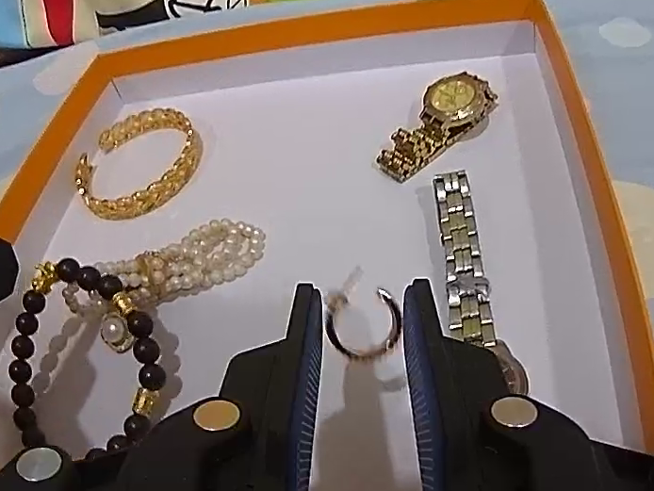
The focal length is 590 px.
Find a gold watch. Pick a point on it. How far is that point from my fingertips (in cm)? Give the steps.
Where the fingertips would meet: at (366, 321), depth: about 12.9 cm
Gold watch: at (439, 125), depth: about 20.9 cm
Ahead = object depth - fingertip depth = 20.9 - 12.9 = 8.0 cm
Right of the fingertips: about 2.7 cm
Down from the fingertips: about -4.9 cm
Straight-line distance = sqrt(ahead^2 + right^2 + down^2) = sqrt(8.0^2 + 2.7^2 + (-4.9)^2) = 9.8 cm
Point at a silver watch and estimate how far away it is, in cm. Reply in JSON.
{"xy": [466, 252], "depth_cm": 16.9}
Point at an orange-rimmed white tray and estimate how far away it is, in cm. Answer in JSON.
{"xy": [593, 186], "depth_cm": 15.9}
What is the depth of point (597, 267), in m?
0.155
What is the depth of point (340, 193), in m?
0.206
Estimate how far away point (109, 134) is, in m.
0.253
